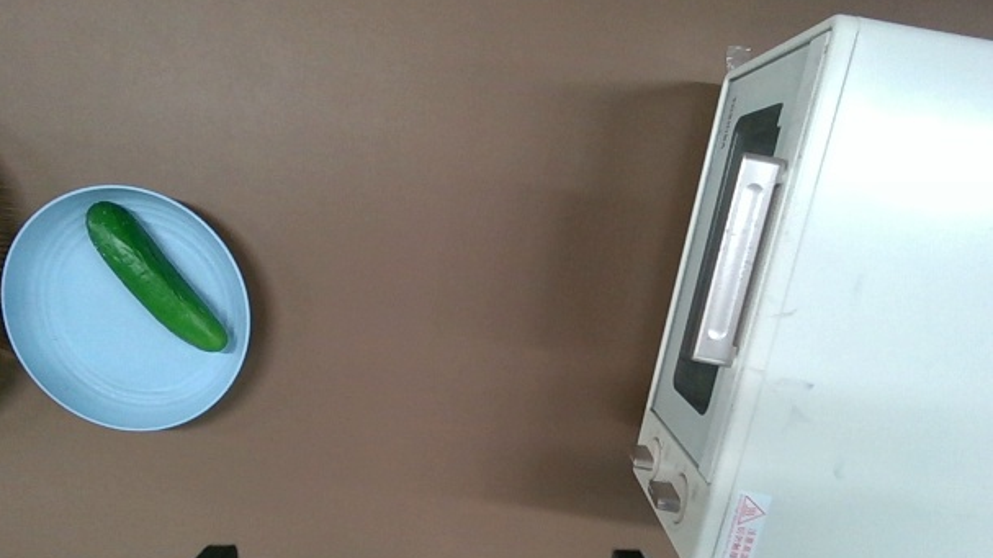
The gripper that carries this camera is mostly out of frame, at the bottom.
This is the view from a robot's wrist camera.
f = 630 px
(1) Check whether the handle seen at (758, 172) lies right of the TCP.
Solution: Yes
(2) up or down in the cam view to aim at the handle
Solution: Up
(3) How far forward along the gripper's axis does the handle sit relative to the gripper's fingertips?
Solution: 9.9 in
